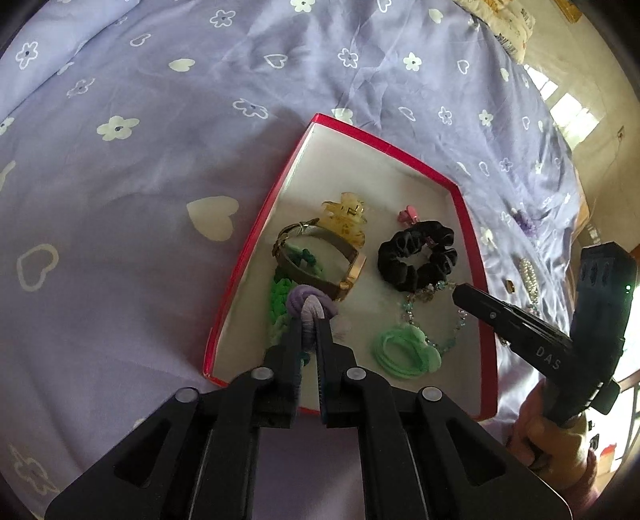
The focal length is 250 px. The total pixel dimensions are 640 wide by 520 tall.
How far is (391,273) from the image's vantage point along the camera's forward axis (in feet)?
0.590

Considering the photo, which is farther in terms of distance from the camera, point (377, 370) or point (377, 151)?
point (377, 151)

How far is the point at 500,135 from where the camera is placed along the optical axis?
41.9 centimetres

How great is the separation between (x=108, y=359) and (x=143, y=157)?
0.498 feet

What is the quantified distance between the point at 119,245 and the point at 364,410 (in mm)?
156

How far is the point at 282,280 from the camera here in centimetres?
15.0

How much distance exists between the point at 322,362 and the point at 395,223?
0.182 meters

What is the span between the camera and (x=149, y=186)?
0.146m

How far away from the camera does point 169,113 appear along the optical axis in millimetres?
181

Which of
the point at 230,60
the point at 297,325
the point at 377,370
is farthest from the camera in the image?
the point at 230,60

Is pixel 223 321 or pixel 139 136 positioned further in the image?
pixel 139 136

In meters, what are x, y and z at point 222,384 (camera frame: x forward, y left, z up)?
(0.101, 0.040, -0.057)

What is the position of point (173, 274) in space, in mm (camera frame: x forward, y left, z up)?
(128, 79, -6)

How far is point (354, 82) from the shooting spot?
0.333 meters

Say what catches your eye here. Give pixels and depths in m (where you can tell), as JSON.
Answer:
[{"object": "black scrunchie", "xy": [418, 254], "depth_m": 0.205}, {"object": "gold watch", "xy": [320, 260], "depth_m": 0.174}, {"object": "purple hair tie", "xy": [306, 304]}, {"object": "small pink clip", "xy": [408, 214], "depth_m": 0.226}, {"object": "red box", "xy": [256, 236], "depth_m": 0.147}, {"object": "purple sheet", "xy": [120, 180], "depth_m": 0.137}]

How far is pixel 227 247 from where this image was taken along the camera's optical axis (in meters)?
0.152

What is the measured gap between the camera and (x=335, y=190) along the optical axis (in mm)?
225

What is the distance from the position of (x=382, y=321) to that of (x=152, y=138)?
0.242 m
